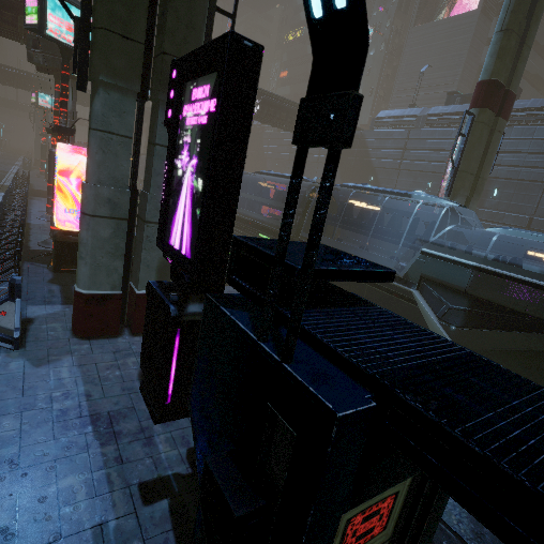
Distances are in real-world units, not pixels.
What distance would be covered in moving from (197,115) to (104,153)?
3165 mm

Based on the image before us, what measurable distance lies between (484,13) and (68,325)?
51.0 metres

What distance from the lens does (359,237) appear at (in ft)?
120

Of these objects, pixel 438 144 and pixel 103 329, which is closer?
pixel 103 329

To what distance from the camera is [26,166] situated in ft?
152

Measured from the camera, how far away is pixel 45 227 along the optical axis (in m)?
18.0

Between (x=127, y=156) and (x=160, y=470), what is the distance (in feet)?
20.2

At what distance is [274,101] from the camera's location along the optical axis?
31025mm

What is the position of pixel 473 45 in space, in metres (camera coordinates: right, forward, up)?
(22.83, 38.85, 25.59)

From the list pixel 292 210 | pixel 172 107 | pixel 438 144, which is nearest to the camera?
pixel 292 210

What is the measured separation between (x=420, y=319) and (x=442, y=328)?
815 mm

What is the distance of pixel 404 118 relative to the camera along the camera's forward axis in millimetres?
32840

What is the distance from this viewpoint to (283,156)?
4782 cm

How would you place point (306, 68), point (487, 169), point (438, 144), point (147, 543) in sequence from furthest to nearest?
point (306, 68) → point (438, 144) → point (487, 169) → point (147, 543)

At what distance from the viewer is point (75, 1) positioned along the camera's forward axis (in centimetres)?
1304

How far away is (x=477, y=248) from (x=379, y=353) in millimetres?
29036

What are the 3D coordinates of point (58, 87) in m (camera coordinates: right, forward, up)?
(-11.44, 18.46, 9.89)

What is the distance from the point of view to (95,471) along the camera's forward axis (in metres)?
4.88

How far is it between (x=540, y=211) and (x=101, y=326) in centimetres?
2785

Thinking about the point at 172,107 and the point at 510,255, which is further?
the point at 510,255

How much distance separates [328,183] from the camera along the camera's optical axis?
1.69 m

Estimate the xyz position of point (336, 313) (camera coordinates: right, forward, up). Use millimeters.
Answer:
(507, 2678, -324)

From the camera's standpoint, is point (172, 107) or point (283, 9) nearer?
point (172, 107)
